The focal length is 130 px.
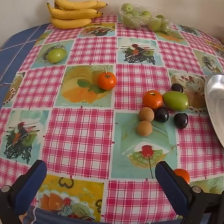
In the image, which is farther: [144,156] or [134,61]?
[134,61]

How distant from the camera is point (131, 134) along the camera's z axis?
0.705ft

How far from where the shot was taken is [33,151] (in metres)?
0.200

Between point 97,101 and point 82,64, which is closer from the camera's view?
point 97,101

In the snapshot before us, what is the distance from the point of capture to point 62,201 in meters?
0.162

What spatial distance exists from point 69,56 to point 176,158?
1.108 feet

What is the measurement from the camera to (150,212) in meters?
0.152

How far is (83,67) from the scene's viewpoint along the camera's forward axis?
0.290 meters

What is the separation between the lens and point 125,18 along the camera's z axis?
0.335m

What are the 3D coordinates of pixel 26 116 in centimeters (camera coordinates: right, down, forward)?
(-18.2, 0.7, 23.5)

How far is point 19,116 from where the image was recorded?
23.5 cm

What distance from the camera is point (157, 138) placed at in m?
0.211

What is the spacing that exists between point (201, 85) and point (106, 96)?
0.785 ft

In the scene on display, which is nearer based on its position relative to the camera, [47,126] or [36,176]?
[36,176]

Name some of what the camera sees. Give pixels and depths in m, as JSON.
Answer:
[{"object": "green fruit", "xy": [57, 55], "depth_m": 0.282}, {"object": "green mango", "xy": [175, 100], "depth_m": 0.213}]

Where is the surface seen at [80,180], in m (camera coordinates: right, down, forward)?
(-0.047, 0.107, 0.181)

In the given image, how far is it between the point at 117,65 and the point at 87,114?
0.455ft

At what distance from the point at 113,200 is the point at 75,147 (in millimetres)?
108
